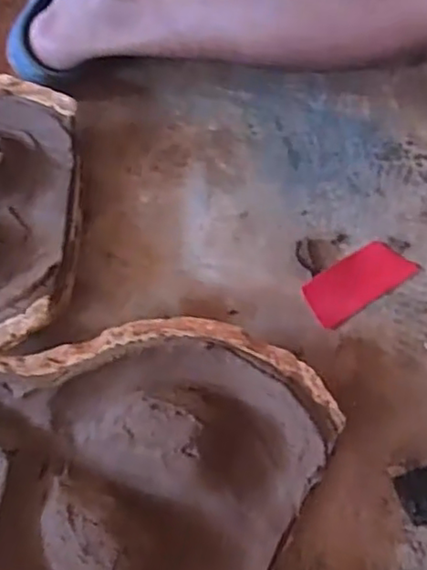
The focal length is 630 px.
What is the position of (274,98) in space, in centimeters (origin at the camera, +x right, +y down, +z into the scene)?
(6.6, -20.5, 68.1)

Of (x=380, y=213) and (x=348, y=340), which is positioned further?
(x=380, y=213)

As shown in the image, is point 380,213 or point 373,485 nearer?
point 373,485

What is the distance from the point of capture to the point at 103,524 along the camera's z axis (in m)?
0.40

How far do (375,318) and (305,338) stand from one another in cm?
6.4

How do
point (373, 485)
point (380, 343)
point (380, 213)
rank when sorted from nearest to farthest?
point (373, 485) → point (380, 343) → point (380, 213)

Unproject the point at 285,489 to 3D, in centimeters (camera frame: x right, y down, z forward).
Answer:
(5.0, 14.4, 44.9)

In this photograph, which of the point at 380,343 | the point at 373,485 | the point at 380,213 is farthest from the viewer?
the point at 380,213

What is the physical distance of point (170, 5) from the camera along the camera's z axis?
586 mm

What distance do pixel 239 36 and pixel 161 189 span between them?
16.0cm

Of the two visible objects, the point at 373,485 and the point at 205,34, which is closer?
the point at 373,485

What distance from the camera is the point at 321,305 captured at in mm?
553

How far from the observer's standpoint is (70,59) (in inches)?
24.29

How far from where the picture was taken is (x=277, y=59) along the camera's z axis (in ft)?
1.87

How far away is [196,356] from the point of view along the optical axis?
0.48 metres

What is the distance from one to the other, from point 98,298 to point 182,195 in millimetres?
134

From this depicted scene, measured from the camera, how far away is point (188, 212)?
23.74 inches

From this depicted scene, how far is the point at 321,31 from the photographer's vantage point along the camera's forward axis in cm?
53.8

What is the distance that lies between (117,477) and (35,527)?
0.06 metres

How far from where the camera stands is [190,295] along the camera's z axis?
56.7cm

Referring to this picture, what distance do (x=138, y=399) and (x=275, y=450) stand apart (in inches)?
4.18

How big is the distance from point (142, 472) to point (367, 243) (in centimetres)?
29.8

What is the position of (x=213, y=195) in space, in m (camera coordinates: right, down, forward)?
(-0.001, -0.089, 0.614)
